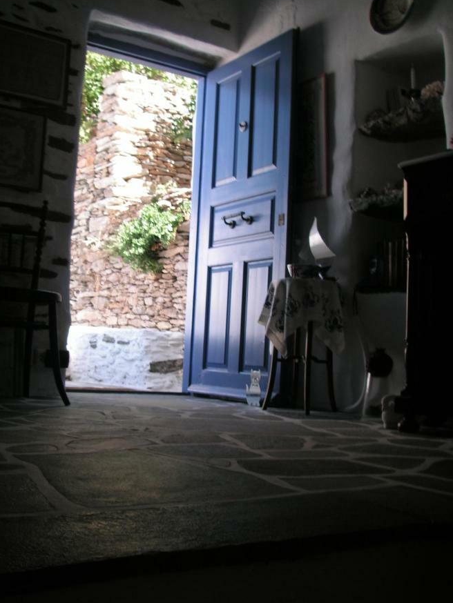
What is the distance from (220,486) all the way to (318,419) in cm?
185

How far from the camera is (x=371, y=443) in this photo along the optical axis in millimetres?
2233

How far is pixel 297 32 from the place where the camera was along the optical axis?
4031 mm

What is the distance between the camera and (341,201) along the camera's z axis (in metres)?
3.84

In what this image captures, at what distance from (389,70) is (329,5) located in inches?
22.6

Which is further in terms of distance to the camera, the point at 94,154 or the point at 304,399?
the point at 94,154

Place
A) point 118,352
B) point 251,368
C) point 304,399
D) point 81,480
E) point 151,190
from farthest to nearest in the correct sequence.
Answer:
point 151,190 > point 118,352 > point 251,368 > point 304,399 > point 81,480

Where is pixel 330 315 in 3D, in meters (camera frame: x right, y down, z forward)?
(0.55, 0.08, 3.47)

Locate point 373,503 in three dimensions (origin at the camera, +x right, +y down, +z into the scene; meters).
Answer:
(0.27, 0.37, 1.19)

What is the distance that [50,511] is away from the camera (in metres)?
1.05

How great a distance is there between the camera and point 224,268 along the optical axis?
14.3 ft

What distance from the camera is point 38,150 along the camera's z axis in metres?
3.90

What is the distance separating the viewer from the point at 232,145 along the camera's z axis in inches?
175

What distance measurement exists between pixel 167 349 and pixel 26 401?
330cm

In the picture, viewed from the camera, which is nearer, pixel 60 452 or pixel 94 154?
pixel 60 452

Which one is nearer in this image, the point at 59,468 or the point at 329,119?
the point at 59,468

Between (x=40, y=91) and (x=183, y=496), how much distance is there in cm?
333

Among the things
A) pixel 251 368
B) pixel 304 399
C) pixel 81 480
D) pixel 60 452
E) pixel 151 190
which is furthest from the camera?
pixel 151 190

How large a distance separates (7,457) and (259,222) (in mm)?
2762

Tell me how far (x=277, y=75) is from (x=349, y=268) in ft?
4.50

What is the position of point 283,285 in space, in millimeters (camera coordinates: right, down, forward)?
(303, -86, 3474)

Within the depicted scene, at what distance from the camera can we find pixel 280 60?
13.5 ft

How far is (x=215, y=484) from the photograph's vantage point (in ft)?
4.40
